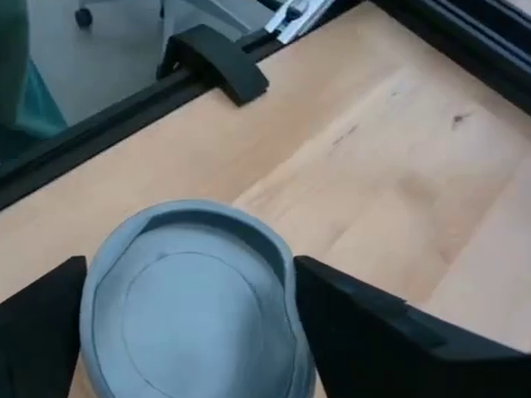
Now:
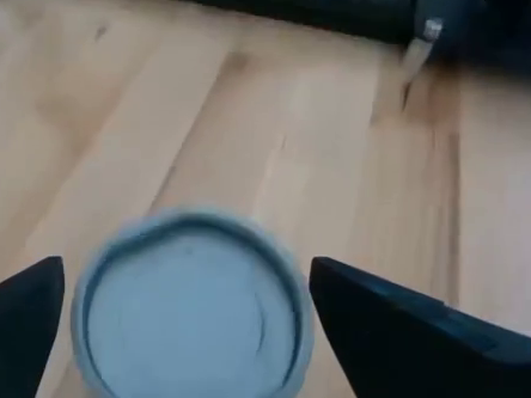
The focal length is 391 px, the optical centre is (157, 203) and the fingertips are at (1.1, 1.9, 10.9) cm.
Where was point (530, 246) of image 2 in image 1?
out of view
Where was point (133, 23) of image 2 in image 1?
[492, 126]
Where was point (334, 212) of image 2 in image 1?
out of view
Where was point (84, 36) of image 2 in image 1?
[440, 118]
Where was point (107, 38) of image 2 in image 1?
[464, 131]
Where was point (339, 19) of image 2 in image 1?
out of view
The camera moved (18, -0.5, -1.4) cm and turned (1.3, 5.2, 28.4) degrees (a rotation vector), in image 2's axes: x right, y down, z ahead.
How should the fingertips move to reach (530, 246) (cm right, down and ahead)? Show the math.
Same point in image 1: out of view, so can't triangulate
Estimated depth ≈ 18.2 cm
Right of the camera ≈ 17.6 cm
Down from the camera ≈ 2.0 cm
From the fingertips = (right, down, depth) - fingertips = (17.6, 2.0, 18.2) - (1.1, 1.9, 10.9) = (16.5, 0.1, 7.3) cm
Between the fingers? no
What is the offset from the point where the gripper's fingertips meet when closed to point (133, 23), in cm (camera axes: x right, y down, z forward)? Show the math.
Same point in image 1: (492, 126)
Lens distortion: small
Corrected for the turn = (492, 126) rotated by (-1.3, -5.2, -28.4) degrees = (366, 8)
Disparity in x = 366 - 133 = 233 px
Pixels from centre = 366 - 157 = 209 px
Depth = (focal length · move right - pixels from centre · move ahead) / disparity = (391 · 18 - 209 · (-1.4)) / 233 = (7038 - (-292.6)) / 233 = 7330.6 / 233 = 31.5 cm
Right of the camera ≈ -1.9 cm
Down from the camera ≈ -14.7 cm
From the fingertips = (right, down, depth) - fingertips = (-1.9, -14.7, 31.5) - (1.1, 1.9, 10.9) = (-3.0, -16.6, 20.6) cm
Between the fingers? no
